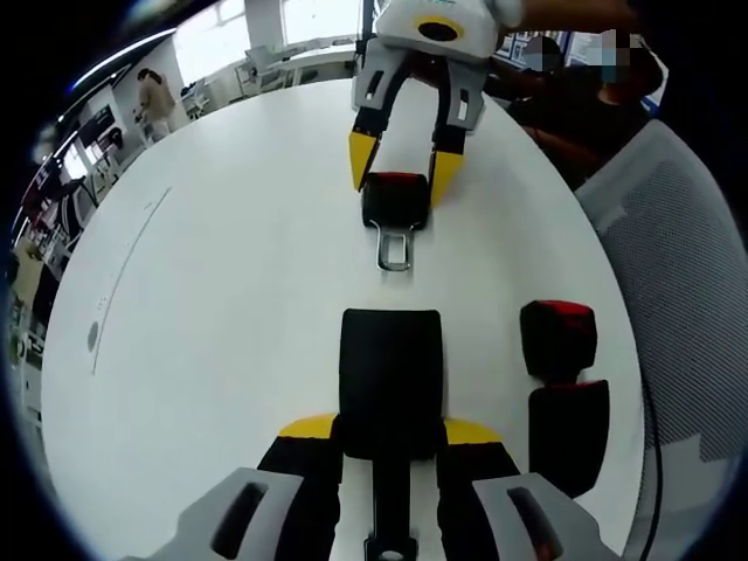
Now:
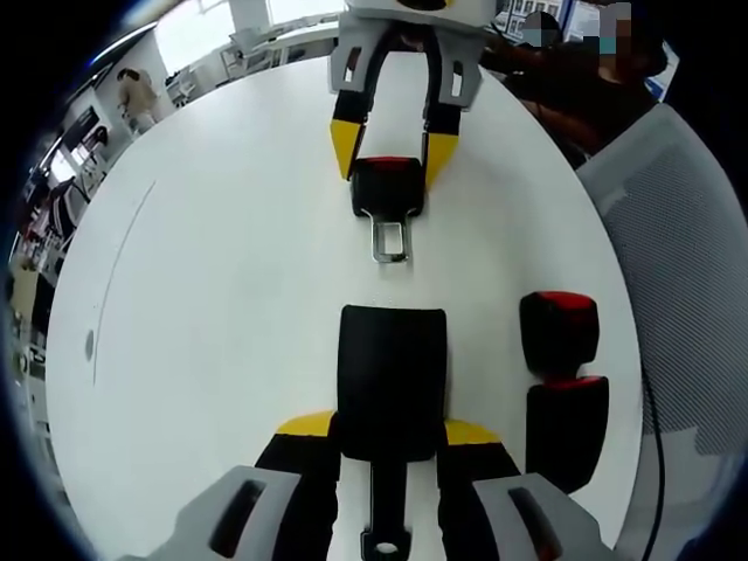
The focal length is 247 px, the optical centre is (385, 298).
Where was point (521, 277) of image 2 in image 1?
[521, 288]
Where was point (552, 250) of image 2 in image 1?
[551, 263]
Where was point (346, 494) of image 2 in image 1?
[349, 497]
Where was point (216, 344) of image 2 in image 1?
[222, 342]
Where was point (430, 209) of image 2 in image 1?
[434, 223]
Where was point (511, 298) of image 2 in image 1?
[512, 308]
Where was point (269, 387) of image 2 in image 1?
[272, 386]
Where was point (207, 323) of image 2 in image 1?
[214, 321]
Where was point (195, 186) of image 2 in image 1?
[209, 192]
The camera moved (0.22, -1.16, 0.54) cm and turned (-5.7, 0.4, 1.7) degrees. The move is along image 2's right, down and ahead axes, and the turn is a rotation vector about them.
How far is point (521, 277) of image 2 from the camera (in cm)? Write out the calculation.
Same point in image 1: (521, 288)
Lens distortion: too large to triangulate
Estimated depth ≈ 15.1 cm
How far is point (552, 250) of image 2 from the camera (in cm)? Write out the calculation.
Same point in image 1: (551, 263)
Lens distortion: too large to triangulate
Estimated depth ≈ 16.0 cm
